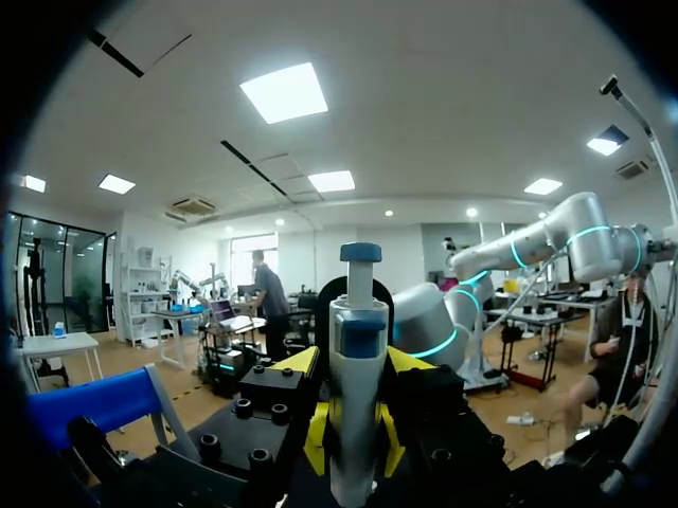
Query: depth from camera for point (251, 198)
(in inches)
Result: 138.4
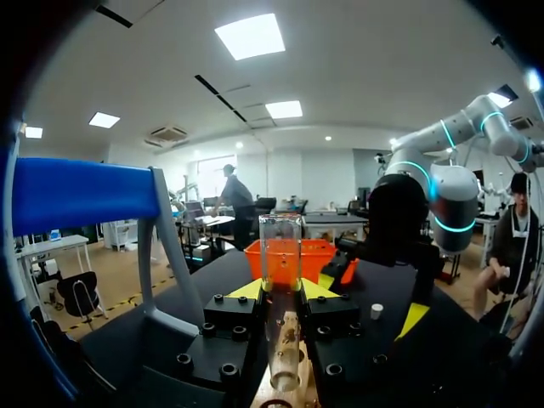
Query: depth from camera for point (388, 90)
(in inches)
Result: 75.6
